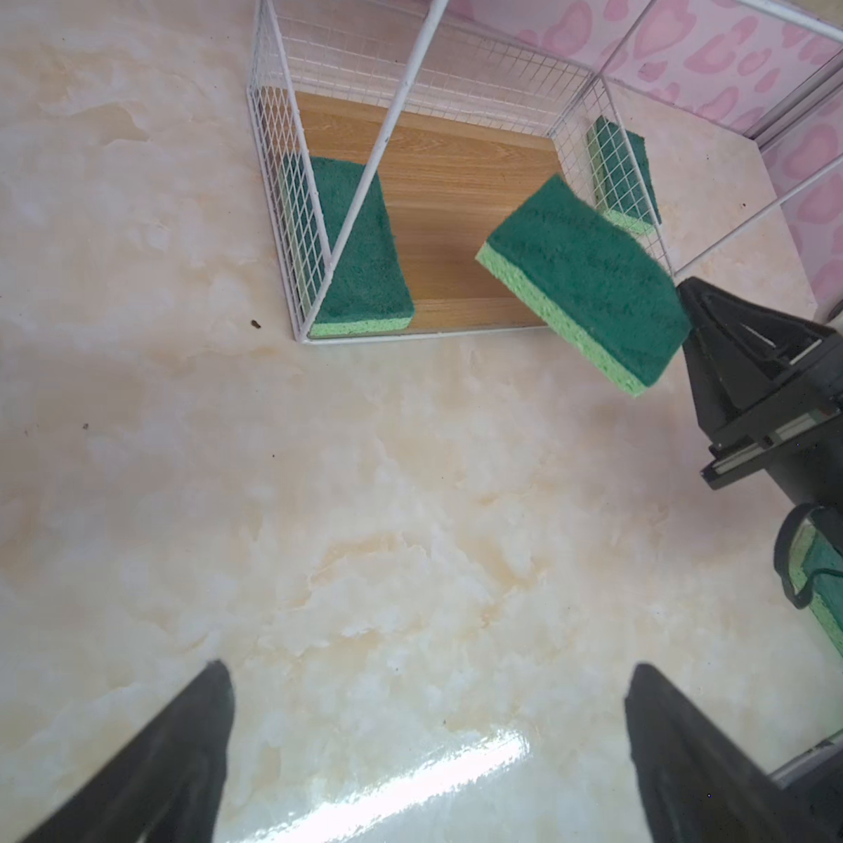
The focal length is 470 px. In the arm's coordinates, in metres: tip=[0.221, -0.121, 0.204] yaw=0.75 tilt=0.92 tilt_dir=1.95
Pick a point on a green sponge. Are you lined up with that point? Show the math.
Green sponge: pixel (567, 261)
Where the gripper would land if it went straight down: (275, 639)
Offset right in the image ≈ 0.110 m
Offset up in the image ≈ 0.179 m
Image right, in the arm's axes = (cos(yaw), sin(yaw)) = (cos(0.75), sin(0.75)) = (0.732, 0.682)
Image up, in the arm's axes = (-sin(yaw), cos(yaw)) = (-0.682, 0.732)
Move = offset right × image right + offset up × image up = 0.110 × (0.732, 0.682) + 0.179 × (-0.682, 0.732) = (-0.042, 0.206) m
Goal = tip + move = (0.221, -0.121) + (-0.042, 0.206) = (0.179, 0.085) m
Length of the move = √((-0.042)² + 0.206²) = 0.210 m
Lined up (within 0.02 m)? 0.210 ≥ 0.02, so no
